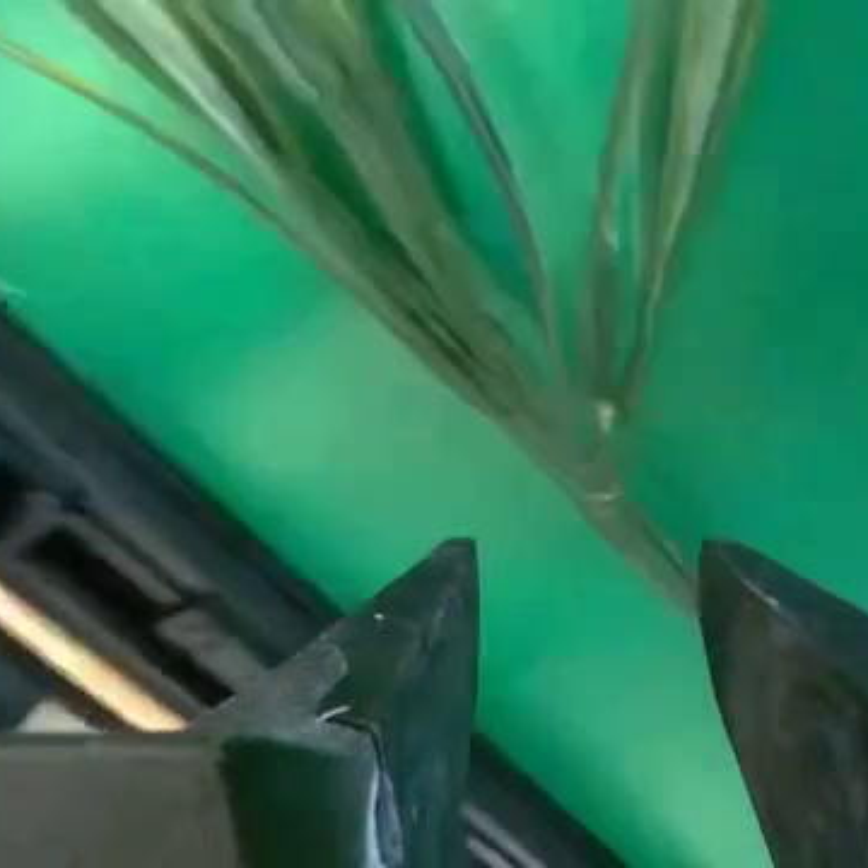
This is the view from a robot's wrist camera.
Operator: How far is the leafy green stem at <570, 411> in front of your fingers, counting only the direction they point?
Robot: 36 mm
